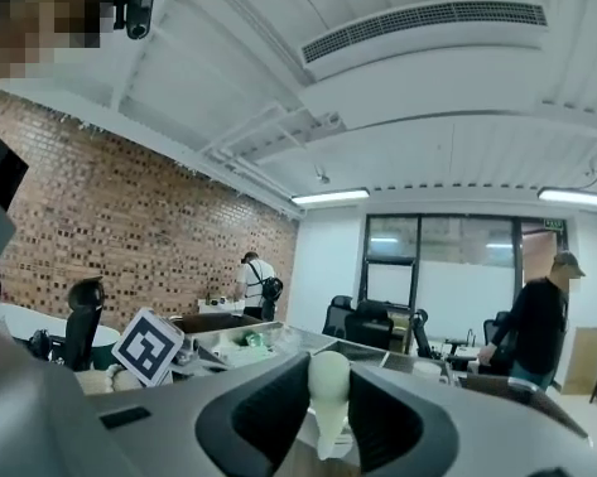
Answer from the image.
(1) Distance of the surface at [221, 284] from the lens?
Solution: 2.63 m.
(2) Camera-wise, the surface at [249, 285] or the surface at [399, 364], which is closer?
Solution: The surface at [399, 364].
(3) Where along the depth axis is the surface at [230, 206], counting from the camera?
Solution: 2.81 m.
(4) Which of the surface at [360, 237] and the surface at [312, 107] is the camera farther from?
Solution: The surface at [360, 237].
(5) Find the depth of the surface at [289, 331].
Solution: 0.75 m.
